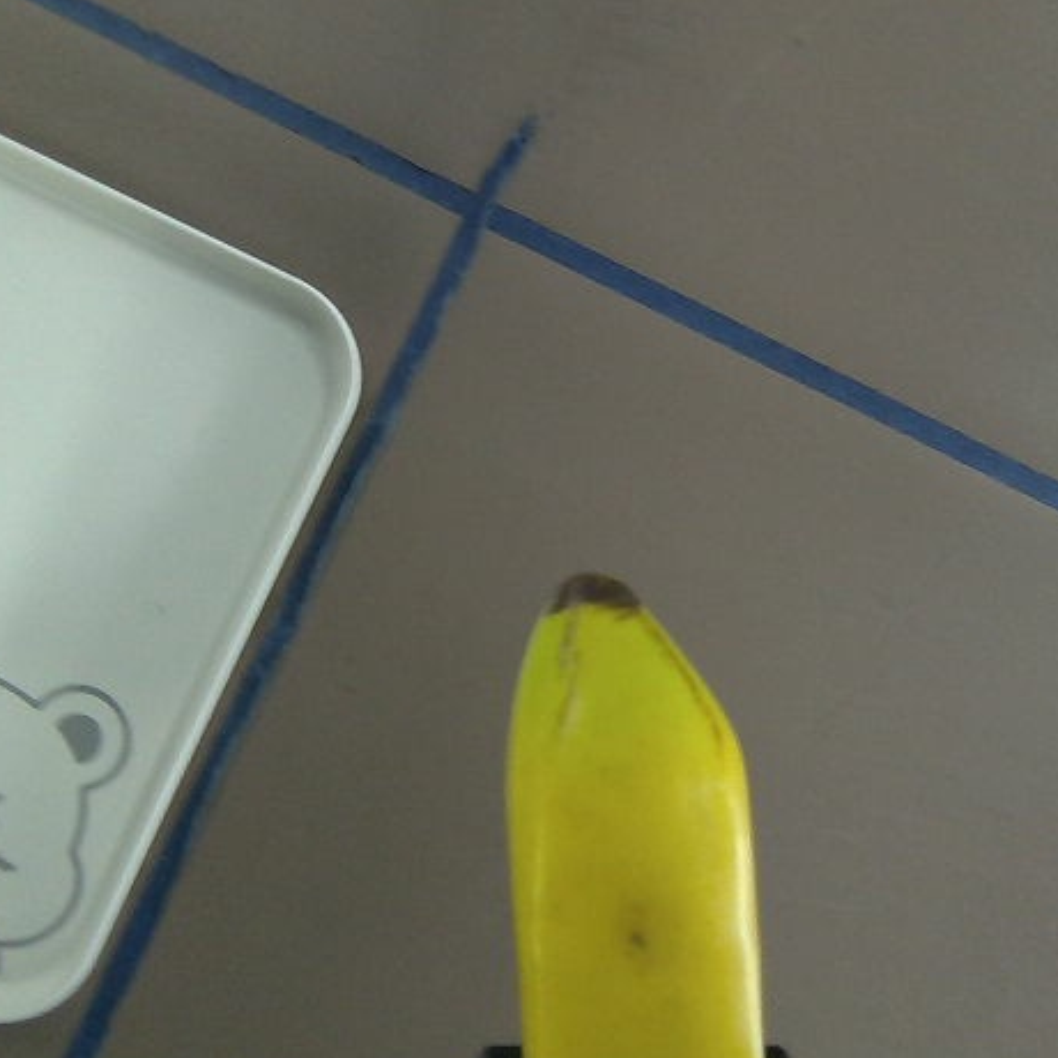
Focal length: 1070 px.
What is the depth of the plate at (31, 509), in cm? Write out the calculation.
True span ≈ 26.9 cm
Edge pixels: (91, 971), (92, 182)
Apparent span = √((92 − 91)² + (971 − 182)²) = 789 px
Depth = focal length × true span / apparent span = 1070 × 26.9 / 789 = 36.5 cm
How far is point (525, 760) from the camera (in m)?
0.14
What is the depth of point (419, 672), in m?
0.38
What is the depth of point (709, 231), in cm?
38.9
